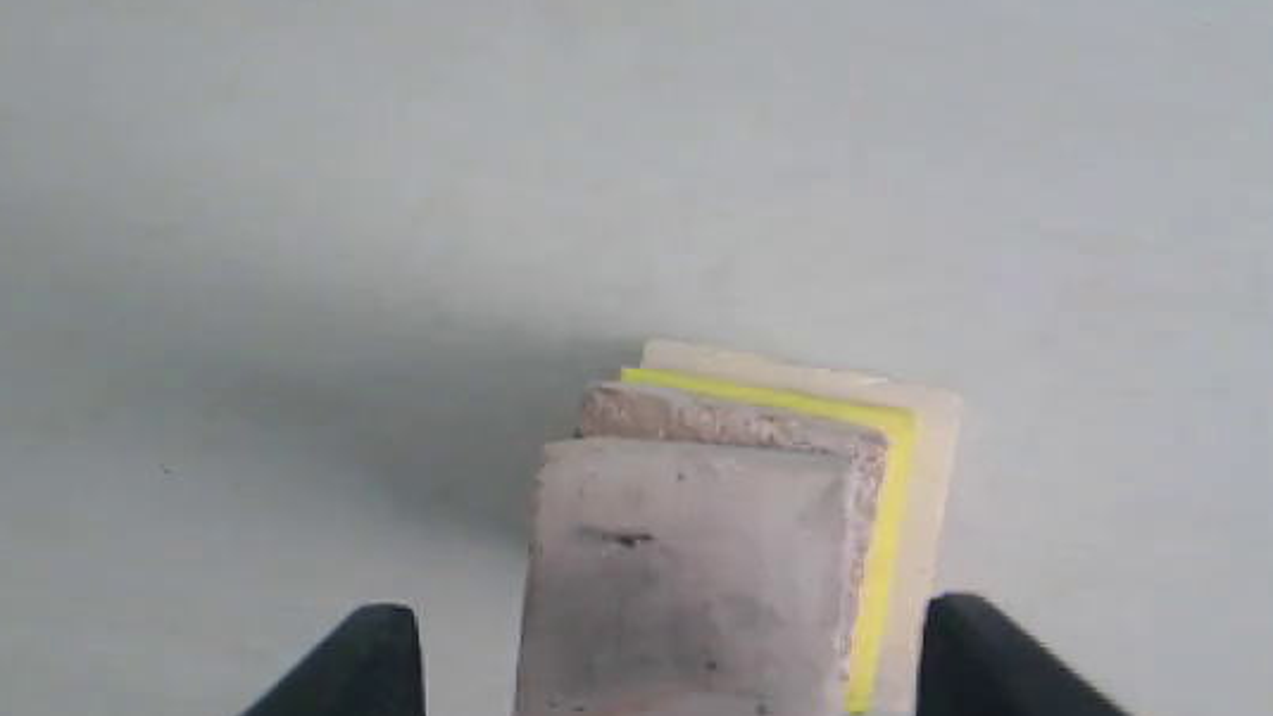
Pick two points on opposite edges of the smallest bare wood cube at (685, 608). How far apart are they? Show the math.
Actual span ~ 3.9 cm
Endpoints: (528, 593), (843, 624)
Apparent span = sqrt((843 - 528)**2 + (624 - 593)**2) = 317 px
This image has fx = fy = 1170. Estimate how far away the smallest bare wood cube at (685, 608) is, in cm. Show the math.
Distance = focal length * actual span / apparent span = 1170 * 3.9 / 317 = 14.4 cm
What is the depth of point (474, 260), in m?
0.395
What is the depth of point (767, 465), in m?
0.142
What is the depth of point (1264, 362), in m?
0.341
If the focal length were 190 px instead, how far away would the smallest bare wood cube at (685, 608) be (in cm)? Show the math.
Distance = focal length * actual span / apparent span = 190 * 3.9 / 317 = 2.3 cm
